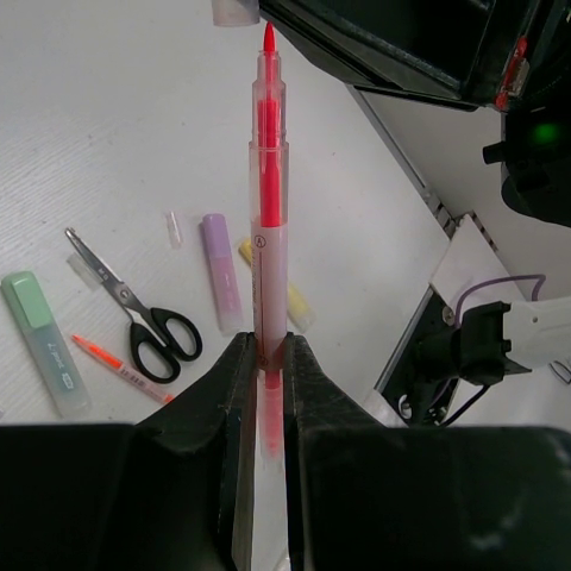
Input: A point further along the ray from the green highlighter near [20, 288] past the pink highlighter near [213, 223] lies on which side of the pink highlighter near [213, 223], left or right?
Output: right
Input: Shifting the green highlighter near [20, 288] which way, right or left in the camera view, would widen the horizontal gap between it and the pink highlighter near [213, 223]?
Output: left
